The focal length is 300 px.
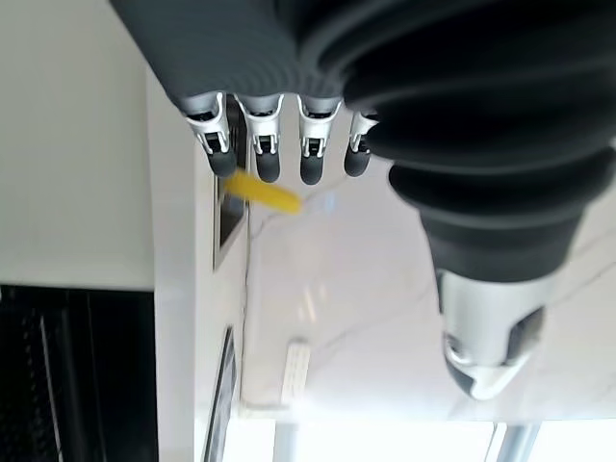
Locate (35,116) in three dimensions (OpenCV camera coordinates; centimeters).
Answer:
(-26.8, -12.5, 28.6)

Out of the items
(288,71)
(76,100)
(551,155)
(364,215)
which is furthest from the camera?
(364,215)

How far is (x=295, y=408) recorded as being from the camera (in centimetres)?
106.3

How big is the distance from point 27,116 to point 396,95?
38.2cm

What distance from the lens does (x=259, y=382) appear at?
3.338 ft

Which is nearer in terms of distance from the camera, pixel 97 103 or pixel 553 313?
pixel 97 103

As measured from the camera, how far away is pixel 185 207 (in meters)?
0.286

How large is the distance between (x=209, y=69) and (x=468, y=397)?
1.350 meters

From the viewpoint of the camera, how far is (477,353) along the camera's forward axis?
0.299 ft

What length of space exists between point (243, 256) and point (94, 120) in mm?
447

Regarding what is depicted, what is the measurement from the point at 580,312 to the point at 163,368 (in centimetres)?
126.0

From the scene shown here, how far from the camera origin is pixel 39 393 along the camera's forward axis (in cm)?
38.0

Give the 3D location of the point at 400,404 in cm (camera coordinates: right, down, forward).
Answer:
(31.6, 57.7, 110.4)

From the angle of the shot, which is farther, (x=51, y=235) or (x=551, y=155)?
(x=51, y=235)

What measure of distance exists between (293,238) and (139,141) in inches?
23.91

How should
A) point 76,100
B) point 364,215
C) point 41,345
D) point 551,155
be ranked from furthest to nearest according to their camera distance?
point 364,215
point 41,345
point 76,100
point 551,155

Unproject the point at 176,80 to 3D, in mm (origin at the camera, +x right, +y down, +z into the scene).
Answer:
(-35, -43, 77)

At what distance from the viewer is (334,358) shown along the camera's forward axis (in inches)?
40.17

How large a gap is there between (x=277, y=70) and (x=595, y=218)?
3.908 feet

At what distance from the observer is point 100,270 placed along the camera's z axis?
1.099 ft

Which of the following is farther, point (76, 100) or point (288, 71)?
point (76, 100)

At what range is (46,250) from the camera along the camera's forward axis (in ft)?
1.067

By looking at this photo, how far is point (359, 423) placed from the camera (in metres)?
1.111
